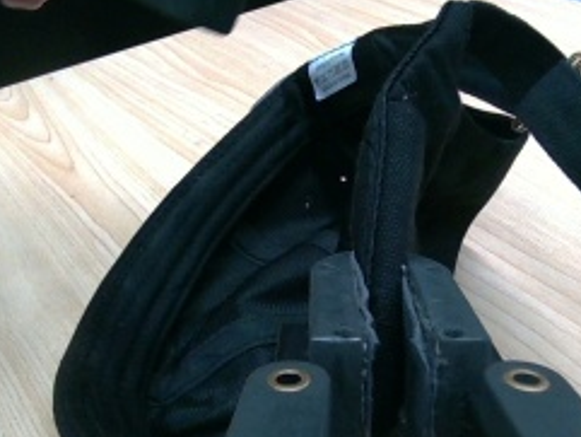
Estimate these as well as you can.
How far from the camera would you say the small white label at <333, 73> is (inches)? Format: JSON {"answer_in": 8.8}
Hey, how wide's the small white label at <333, 73> (inches)? Format: JSON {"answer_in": 0.8}
